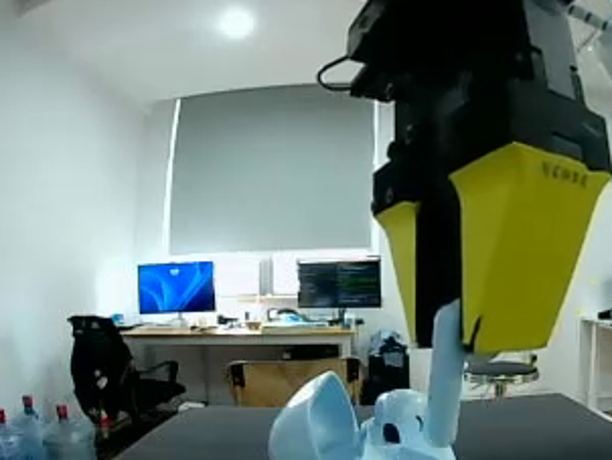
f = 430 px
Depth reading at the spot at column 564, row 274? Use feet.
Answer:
around 0.2 ft
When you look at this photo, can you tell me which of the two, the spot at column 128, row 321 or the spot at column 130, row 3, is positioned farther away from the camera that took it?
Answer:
the spot at column 128, row 321
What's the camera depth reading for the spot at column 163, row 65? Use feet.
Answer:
around 8.9 ft
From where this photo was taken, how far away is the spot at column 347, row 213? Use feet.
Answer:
around 9.4 ft
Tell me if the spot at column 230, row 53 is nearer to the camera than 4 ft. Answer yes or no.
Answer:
no
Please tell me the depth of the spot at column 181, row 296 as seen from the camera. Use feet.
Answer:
around 9.1 ft
